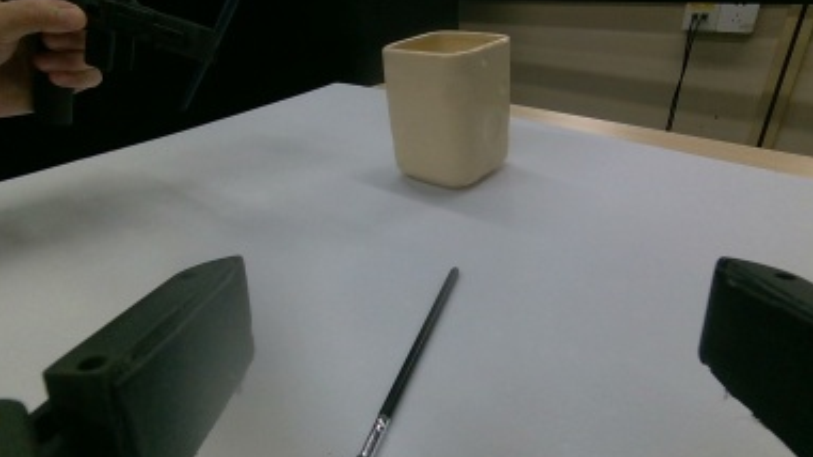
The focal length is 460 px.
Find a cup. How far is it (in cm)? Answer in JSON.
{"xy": [444, 65], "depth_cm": 32.8}
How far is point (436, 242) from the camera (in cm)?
32.5
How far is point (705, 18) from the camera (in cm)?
123.0
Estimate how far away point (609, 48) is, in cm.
143.3
